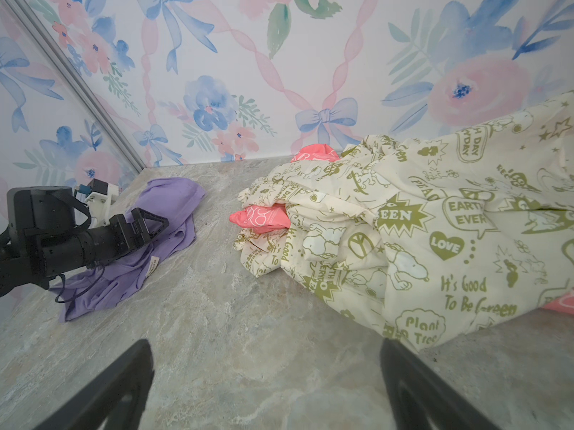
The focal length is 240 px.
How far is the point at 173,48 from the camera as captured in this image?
0.543 m

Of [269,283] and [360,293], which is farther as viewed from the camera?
[269,283]

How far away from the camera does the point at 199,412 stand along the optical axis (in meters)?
0.297

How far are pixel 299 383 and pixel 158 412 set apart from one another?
193mm

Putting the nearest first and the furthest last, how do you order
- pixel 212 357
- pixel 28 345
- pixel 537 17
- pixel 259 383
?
1. pixel 259 383
2. pixel 212 357
3. pixel 537 17
4. pixel 28 345

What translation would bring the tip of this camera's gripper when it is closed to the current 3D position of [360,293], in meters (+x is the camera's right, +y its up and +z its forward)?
(0.092, -0.034, 0.192)

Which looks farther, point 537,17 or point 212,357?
point 537,17

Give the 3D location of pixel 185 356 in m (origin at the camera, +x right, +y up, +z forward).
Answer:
(-0.153, -0.198, 0.348)

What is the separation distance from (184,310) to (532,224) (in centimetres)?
46.9

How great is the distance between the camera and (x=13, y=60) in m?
0.541

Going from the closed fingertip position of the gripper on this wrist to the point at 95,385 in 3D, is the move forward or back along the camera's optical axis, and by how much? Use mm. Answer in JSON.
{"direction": "back", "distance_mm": 24}

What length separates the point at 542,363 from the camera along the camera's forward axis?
26.5 cm

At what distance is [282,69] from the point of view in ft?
1.709

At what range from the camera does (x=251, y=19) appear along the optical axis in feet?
1.549

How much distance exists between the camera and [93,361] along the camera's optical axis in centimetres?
37.9

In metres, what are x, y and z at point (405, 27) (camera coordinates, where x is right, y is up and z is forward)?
(0.200, 0.300, 0.429)

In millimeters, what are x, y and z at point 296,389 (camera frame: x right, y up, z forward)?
(10, -198, 292)

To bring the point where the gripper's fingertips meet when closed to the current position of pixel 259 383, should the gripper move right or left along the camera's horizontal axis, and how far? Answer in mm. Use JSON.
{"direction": "left", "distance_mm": 27}

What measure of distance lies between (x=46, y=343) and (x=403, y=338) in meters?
0.617

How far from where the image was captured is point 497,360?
0.897 feet

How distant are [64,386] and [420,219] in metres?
0.566

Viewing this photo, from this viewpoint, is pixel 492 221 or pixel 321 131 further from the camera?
pixel 321 131

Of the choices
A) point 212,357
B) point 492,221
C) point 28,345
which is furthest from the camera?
point 28,345

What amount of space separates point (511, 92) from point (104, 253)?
0.762 meters

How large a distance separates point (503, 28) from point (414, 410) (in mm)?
553

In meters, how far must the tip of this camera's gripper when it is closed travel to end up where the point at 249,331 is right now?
0.284

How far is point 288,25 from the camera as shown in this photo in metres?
0.465
